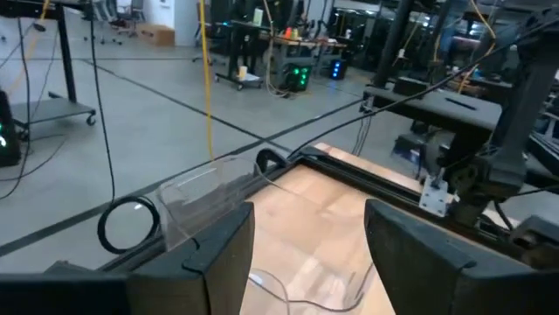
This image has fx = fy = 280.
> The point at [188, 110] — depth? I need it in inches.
Roughly 127.5 in.
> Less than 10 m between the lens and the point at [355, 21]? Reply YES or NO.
YES.
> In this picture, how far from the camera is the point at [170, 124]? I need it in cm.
Roughly 283.5 cm.
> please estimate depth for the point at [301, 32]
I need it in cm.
Roughly 487.7 cm.
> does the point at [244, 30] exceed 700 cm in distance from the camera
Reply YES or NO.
NO.
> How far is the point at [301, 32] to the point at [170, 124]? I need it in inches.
Roughly 122.7 in.
